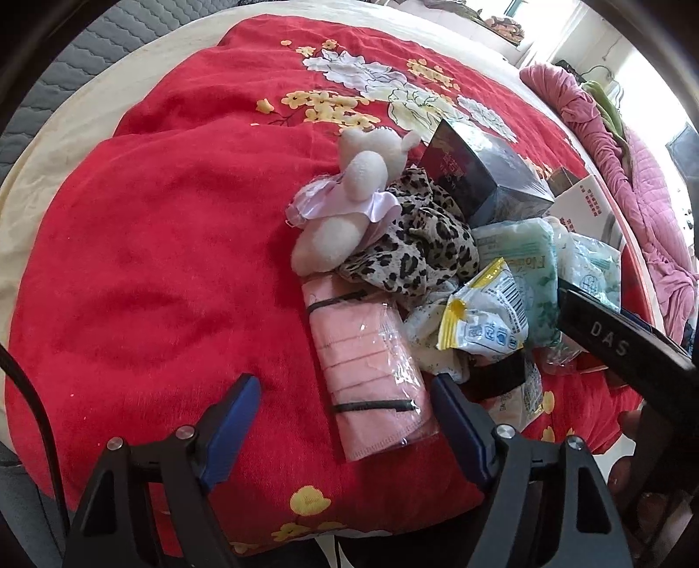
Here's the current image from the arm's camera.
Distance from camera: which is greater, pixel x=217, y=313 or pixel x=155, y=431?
Probably pixel x=217, y=313.

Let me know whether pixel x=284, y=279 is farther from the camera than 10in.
Nope

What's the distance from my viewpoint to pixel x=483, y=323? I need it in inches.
It's 4.5in away.

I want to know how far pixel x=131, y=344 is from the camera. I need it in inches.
It's 4.0in away.

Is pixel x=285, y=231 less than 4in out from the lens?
Nope

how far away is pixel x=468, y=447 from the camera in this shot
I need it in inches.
2.7in from the camera.

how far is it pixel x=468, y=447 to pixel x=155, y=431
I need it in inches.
roughly 5.0in

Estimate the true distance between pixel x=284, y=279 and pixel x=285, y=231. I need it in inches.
About 1.2in.

